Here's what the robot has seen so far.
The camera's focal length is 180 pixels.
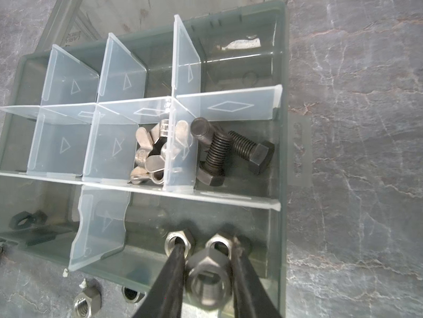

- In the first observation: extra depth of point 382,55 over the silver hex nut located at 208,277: 5.3 cm
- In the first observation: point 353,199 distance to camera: 13.8 cm
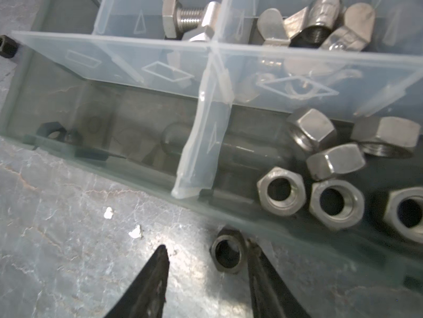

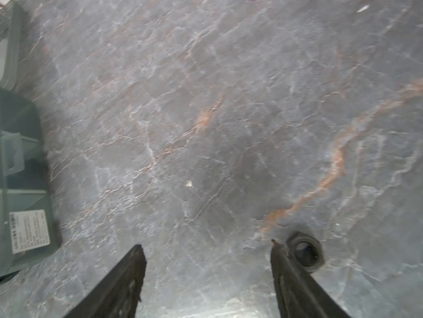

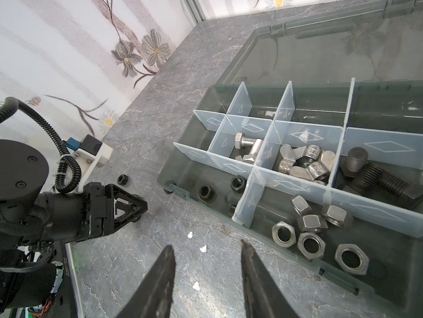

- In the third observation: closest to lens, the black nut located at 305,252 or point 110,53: the black nut located at 305,252
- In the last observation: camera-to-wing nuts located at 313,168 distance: 20.7 cm
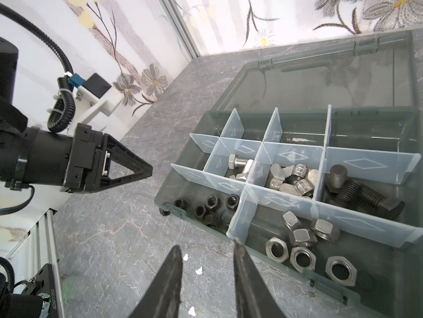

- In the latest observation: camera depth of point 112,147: 22.6 cm
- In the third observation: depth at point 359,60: 14.4 cm
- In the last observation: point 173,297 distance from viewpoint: 7.4 cm
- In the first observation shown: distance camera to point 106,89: 15.3 cm
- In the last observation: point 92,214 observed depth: 43.9 cm
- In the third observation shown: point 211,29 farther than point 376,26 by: 4.1 cm
